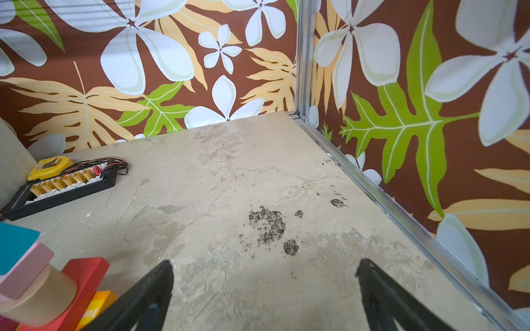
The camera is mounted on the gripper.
lateral offset of the red block seen at (85, 270) from the gripper fingers? 15.1 cm left, approximately.
Determine if the end effector, advanced 2 cm along its pointing direction, would still be short of the red block seen at (85, 270). Yes
